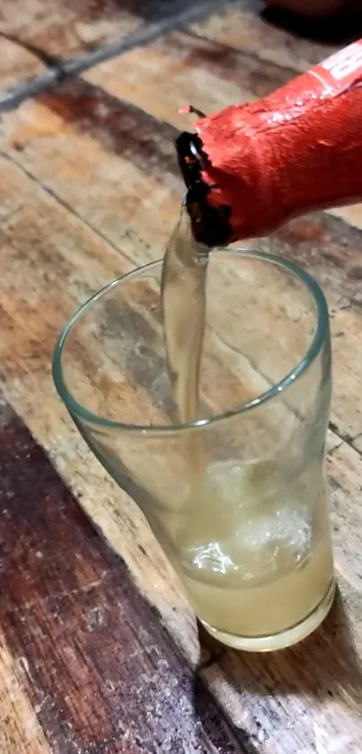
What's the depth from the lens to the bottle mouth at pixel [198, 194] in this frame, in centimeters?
37.3 cm
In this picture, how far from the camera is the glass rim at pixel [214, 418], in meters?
0.384 m
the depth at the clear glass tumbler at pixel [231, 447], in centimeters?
41.9 cm
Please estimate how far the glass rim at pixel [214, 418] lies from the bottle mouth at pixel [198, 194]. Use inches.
2.3 in
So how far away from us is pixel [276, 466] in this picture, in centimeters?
42.4 cm
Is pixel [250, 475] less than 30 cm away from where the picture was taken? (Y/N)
N
